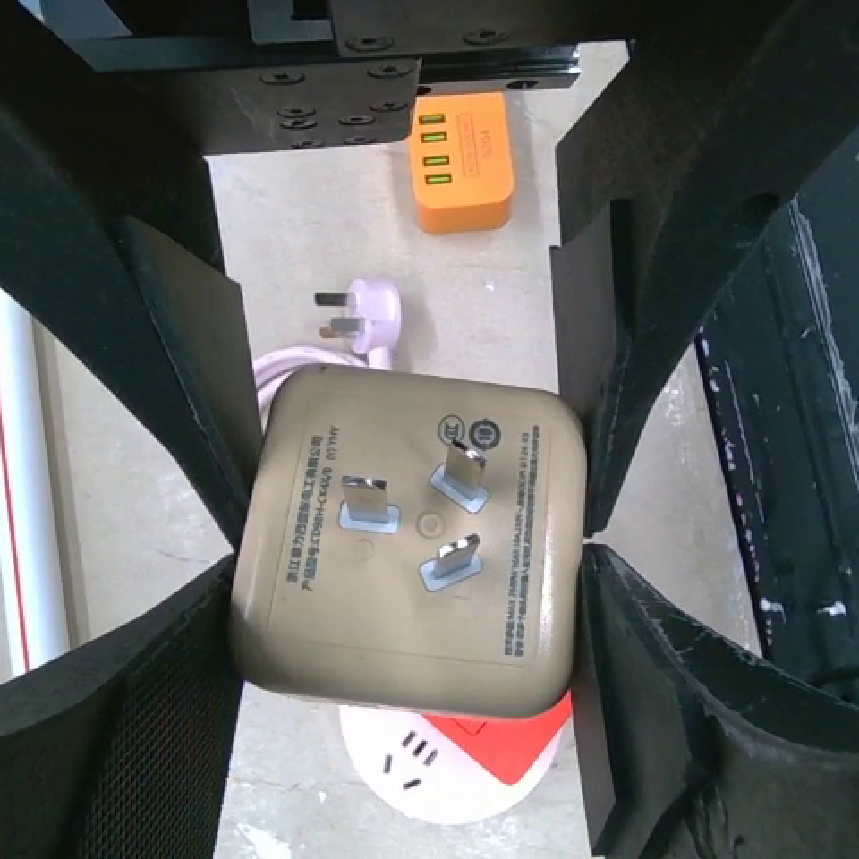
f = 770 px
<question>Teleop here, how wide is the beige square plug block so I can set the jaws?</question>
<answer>5.5 centimetres</answer>
